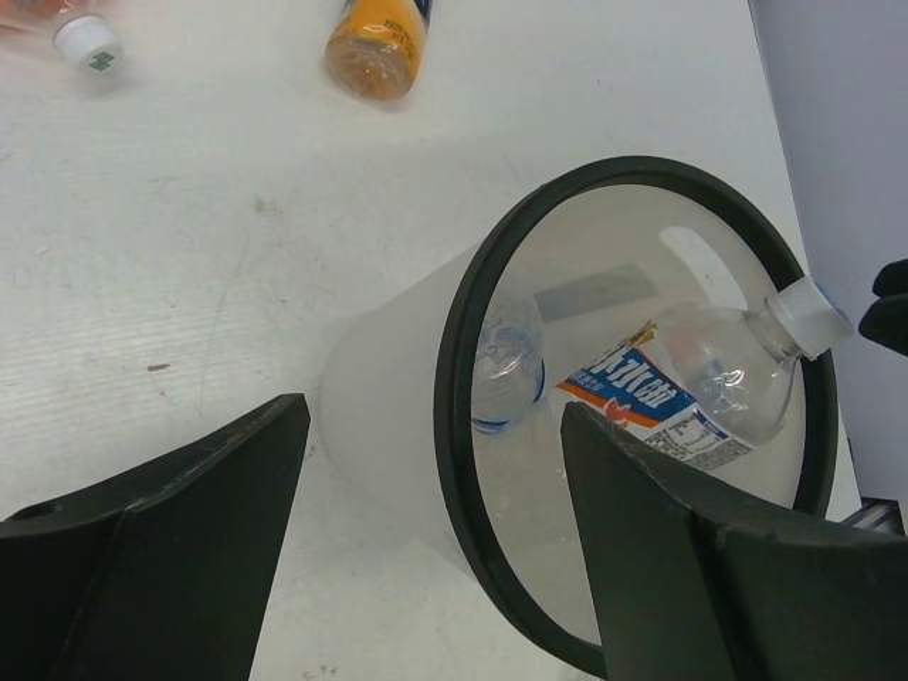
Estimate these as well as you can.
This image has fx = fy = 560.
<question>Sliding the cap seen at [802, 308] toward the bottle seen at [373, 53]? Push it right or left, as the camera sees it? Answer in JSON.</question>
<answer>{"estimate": "left"}</answer>
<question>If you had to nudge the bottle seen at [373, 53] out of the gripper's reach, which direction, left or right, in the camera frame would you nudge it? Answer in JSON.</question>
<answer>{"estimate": "left"}</answer>
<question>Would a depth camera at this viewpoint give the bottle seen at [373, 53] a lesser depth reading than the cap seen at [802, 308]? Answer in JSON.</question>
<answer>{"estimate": "no"}</answer>
